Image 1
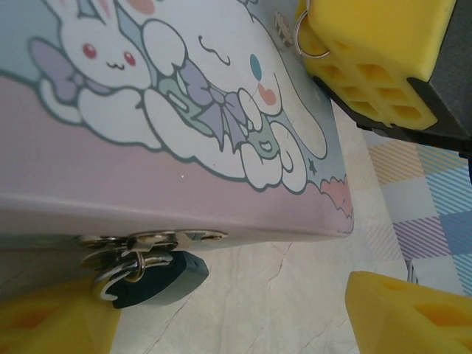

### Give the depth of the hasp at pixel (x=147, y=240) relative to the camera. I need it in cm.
About 5.6 cm

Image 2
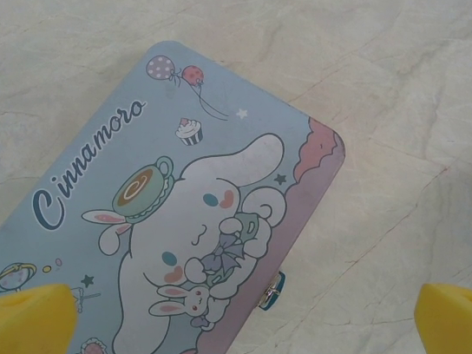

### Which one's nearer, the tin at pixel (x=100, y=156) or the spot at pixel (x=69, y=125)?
The tin at pixel (x=100, y=156)

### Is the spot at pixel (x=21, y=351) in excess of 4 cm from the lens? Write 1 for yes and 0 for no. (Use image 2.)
1

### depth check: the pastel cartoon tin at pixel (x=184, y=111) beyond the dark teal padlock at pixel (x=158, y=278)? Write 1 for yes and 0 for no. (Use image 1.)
0

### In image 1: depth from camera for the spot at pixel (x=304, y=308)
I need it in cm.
About 21.6 cm

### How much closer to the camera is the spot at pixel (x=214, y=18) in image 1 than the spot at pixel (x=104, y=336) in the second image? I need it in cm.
8.9 cm

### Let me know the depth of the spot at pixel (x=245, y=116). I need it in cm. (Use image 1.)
About 6.9 cm

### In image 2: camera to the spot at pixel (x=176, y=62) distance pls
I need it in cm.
About 19.6 cm

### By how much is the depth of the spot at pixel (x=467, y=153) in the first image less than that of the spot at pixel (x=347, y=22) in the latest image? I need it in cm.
17.4 cm

